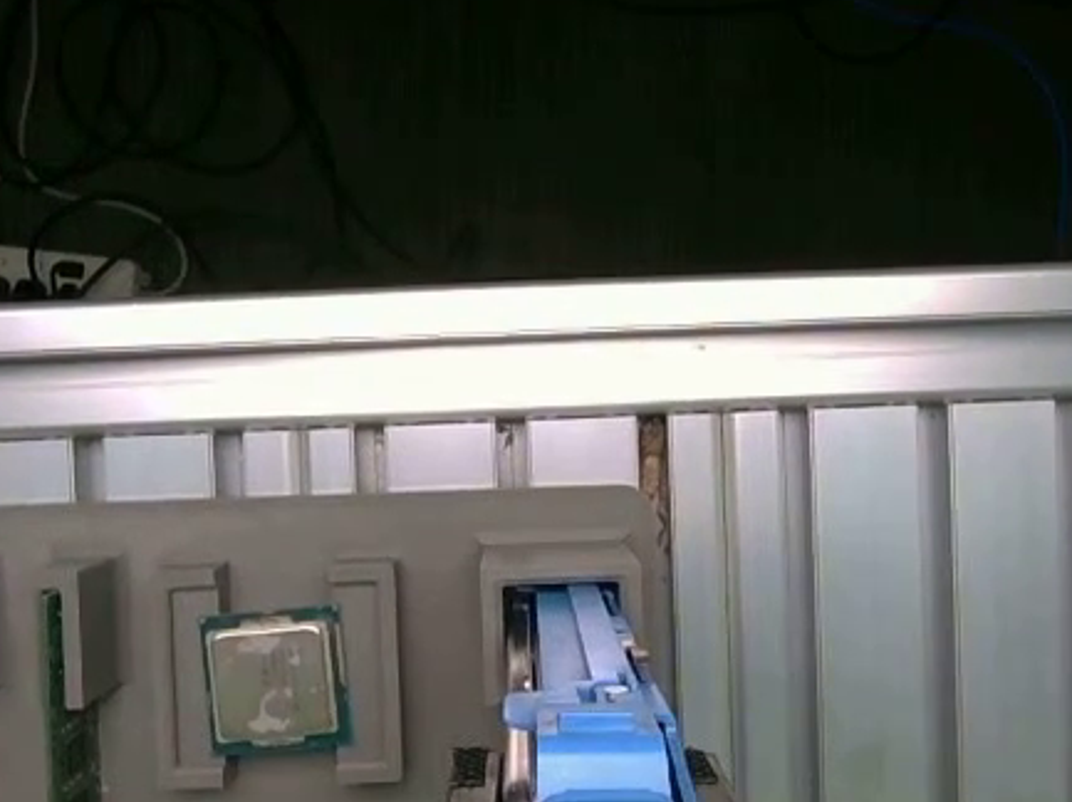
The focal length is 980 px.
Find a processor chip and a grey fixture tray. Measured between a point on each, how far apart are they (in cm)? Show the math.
Processor chip: at (271, 684), depth ≈ 25.6 cm
Grey fixture tray: at (21, 545), depth ≈ 26.7 cm
Difference across the image ≈ 8.0 cm
Depth difference = 26.7 - 25.6 = 1.1 cm
Distance = √(difference across the image² + depth difference²) = √(8.0² + 1.1²) = 8.1 cm
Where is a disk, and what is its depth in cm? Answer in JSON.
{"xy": [575, 637], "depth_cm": 19.7}
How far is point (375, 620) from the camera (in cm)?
25.9
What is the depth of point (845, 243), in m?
1.116
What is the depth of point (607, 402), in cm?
27.7
